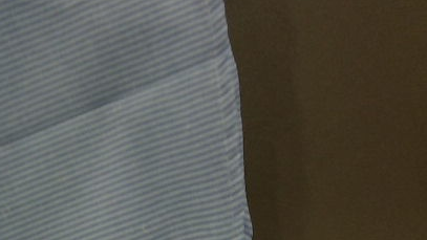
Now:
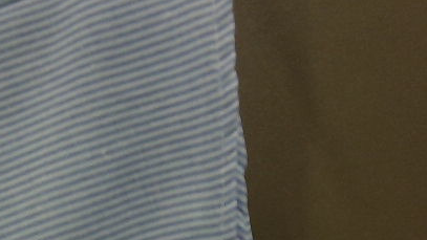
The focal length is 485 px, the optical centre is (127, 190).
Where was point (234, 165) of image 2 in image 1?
[242, 235]
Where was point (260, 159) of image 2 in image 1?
[263, 227]
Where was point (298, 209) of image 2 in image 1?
out of view
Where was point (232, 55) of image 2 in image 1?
[238, 155]
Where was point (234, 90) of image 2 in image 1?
[240, 182]
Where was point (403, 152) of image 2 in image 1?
[377, 218]
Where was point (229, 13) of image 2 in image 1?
[235, 124]
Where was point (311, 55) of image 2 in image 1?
[301, 145]
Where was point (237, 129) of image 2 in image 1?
[244, 209]
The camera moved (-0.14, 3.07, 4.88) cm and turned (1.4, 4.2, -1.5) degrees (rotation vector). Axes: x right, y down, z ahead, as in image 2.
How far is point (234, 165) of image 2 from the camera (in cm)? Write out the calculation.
Same point in image 1: (242, 235)
Lens distortion: small
Without the rotation = (242, 235) rotated by (-1.4, -4.2, 1.5) degrees = (204, 249)
Parallax in y = 249 - 165 = 84 px
Pixels from centre = 249 - 190 = 59 px
Depth = (focal length * move down - pixels from centre * move ahead) / parallax = (485 * 3.07 - 59 * 4.88) / 84 = (1488.95 - 287.92) / 84 = 1201.03 / 84 = 14.3 cm
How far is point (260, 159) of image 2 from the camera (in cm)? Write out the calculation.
Same point in image 1: (263, 227)
Lens distortion: small
Without the rotation = (263, 227) rotated by (-1.4, -4.2, 1.5) degrees = (224, 241)
Parallax in y = 241 - 159 = 82 px
Pixels from centre = 241 - 190 = 51 px
Depth = (focal length * move down - pixels from centre * move ahead) / parallax = (485 * 3.07 - 51 * 4.88) / 82 = (1488.95 - 248.88) / 82 = 1240.07 / 82 = 15.1 cm
